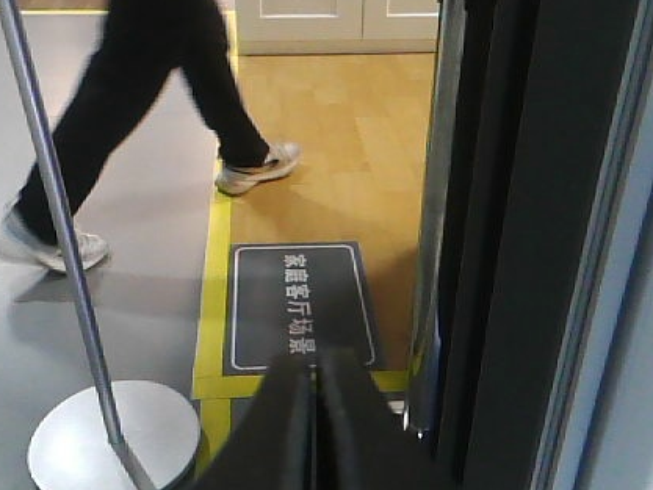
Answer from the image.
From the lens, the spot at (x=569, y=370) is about thirty-three centimetres away.
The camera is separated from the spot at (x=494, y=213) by thirty-four centimetres.
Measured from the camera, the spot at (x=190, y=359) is one hundred fifty-four centimetres away.
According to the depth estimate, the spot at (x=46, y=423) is one hundred thirty-four centimetres from the camera.
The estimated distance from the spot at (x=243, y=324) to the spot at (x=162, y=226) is forty-six centimetres.
